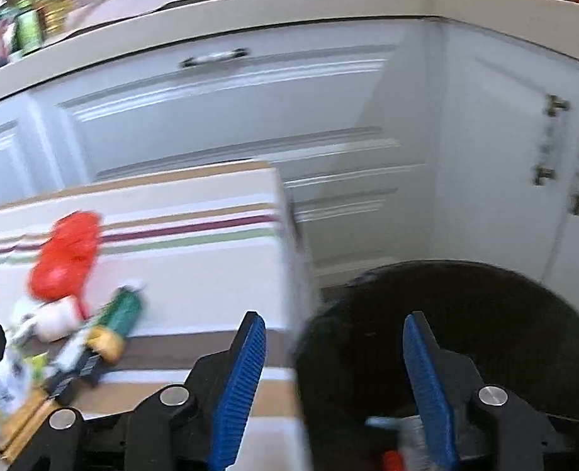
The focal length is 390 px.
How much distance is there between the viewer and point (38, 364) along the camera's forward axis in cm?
21.6

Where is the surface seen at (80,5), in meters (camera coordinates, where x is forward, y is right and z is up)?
(0.814, -0.593, 0.611)

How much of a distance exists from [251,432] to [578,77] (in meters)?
0.449

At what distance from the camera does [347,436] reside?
355 mm

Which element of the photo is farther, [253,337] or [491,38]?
[491,38]

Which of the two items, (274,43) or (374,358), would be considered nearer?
(374,358)

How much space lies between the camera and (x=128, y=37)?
570 millimetres

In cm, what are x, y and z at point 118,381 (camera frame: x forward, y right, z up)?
(20.8, -10.5, -8.7)

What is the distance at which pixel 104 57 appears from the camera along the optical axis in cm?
58.5

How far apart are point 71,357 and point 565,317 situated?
38.9 cm

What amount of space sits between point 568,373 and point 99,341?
370 mm

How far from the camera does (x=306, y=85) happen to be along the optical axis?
67.2cm

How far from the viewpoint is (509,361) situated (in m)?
0.331

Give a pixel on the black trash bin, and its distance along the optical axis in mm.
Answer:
(492, 317), 340 mm

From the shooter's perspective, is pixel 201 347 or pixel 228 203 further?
pixel 228 203

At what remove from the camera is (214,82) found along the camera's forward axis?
65.2 centimetres

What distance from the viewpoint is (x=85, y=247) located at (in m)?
0.289

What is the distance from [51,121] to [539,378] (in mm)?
881

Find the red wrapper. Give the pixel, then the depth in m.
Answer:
(63, 254), 0.264 m
